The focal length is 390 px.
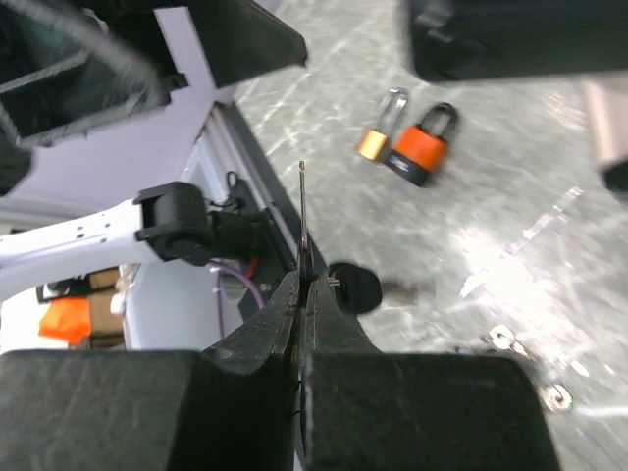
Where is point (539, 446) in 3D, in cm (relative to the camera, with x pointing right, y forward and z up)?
(1.7, 2.9, -1.6)

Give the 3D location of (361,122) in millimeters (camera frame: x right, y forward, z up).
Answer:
(44, 415, 120)

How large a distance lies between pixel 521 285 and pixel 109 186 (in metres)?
0.703

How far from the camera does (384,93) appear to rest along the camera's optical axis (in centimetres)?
39.5

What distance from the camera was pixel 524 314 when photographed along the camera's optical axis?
0.269 metres

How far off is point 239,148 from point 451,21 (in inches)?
22.19

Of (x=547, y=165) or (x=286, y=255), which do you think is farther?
(x=286, y=255)

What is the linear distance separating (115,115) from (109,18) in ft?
0.314

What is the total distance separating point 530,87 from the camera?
286mm

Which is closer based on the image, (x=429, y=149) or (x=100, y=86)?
(x=100, y=86)

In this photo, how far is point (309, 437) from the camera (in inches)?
1.17

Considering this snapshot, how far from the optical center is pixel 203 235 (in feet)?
1.420

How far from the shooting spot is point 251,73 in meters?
0.223

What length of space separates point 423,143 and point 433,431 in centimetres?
32.1

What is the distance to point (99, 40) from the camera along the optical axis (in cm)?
13.5

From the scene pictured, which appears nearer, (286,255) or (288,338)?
(288,338)

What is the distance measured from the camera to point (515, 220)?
0.926 ft
